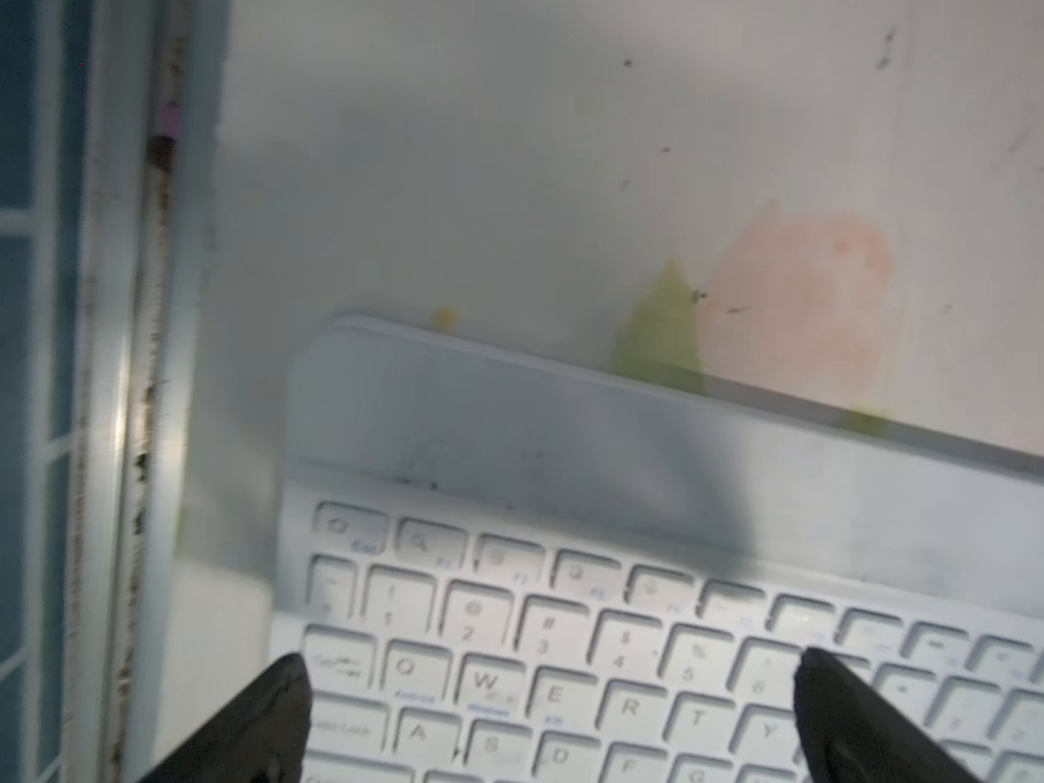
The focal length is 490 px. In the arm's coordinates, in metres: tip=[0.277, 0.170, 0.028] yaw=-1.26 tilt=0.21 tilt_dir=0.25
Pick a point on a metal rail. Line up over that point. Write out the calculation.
Metal rail: at (137, 364)
Spot straight below the gripper: (552, 590)
Offset right in the picture ≈ -0.126 m
Offset up in the picture ≈ 0.038 m
Picture right, in the arm's axes = (cos(yaw), sin(yaw)) = (cos(-1.26), sin(-1.26)) = (0.306, -0.952)
Picture up, in the arm's axes = (-sin(yaw), cos(yaw)) = (0.952, 0.306)
Move = offset right × picture right + offset up × picture up = -0.126 × (0.306, -0.952) + 0.038 × (0.952, 0.306) = (-0.002, 0.132) m
Target = tip + move = (0.277, 0.170) + (-0.002, 0.132) = (0.275, 0.302) m
Distance to move = √((-0.002)² + 0.132²) = 0.132 m
Lined up to begin with (within 0.02 m)? 0.132 ≥ 0.02, so no
